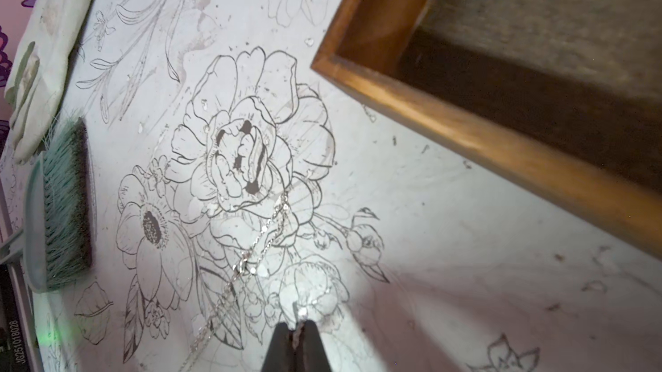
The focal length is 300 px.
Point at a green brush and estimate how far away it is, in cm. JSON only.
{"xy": [50, 243], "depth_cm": 25.4}
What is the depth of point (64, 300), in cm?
24.8
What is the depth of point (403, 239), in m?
0.105
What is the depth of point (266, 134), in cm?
14.4
